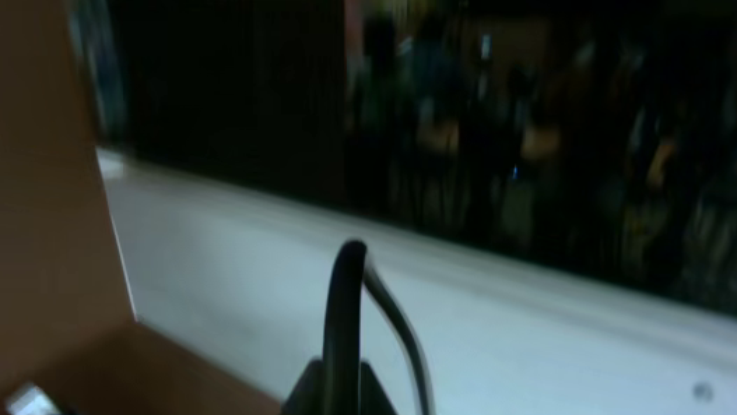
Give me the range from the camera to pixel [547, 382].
The estimated depth of pixel [547, 382] from the camera is 557 mm.
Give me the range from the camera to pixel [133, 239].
The estimated depth of pixel [133, 239] from the camera is 980 mm.
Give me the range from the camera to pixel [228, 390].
The estimated depth of pixel [228, 390] from the camera is 868 mm.
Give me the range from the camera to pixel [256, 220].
The estimated depth of pixel [256, 220] from the camera is 747 mm.
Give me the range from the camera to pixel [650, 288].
The estimated depth of pixel [650, 288] from the camera is 519 mm.
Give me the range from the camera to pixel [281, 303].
The estimated depth of pixel [281, 303] from the camera is 775 mm.
